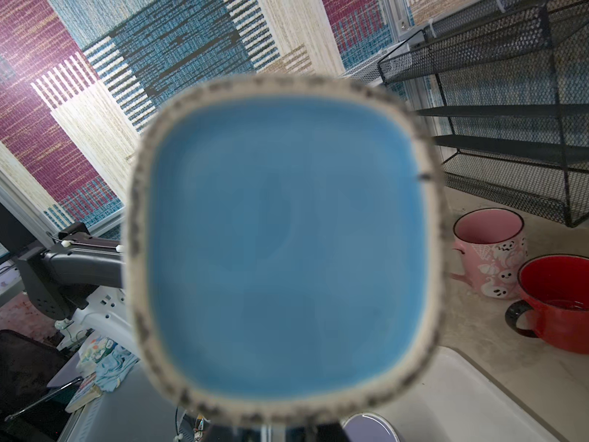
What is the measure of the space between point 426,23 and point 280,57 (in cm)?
33.1

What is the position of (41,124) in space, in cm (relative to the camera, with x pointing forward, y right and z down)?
(53.1, -59.1, -21.1)

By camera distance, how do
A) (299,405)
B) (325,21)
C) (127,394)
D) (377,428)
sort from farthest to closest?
(127,394)
(325,21)
(377,428)
(299,405)

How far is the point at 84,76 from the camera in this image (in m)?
0.521

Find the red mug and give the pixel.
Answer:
(572, 302)

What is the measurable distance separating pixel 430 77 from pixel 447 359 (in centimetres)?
58.0

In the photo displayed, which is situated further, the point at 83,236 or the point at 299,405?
the point at 83,236

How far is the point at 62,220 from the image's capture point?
0.609 m

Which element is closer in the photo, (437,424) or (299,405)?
(299,405)

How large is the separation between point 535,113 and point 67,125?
3.215 ft

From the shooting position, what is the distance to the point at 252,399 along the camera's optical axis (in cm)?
5.0

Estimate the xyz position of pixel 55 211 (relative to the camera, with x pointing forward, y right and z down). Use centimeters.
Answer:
(59.8, -62.5, -2.3)

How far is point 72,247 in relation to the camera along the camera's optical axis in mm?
336

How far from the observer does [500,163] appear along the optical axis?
596mm

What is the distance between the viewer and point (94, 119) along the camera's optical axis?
1.815 ft

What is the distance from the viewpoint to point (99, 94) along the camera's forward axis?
1.772 ft

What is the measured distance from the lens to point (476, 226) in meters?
0.460

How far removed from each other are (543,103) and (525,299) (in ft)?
1.123
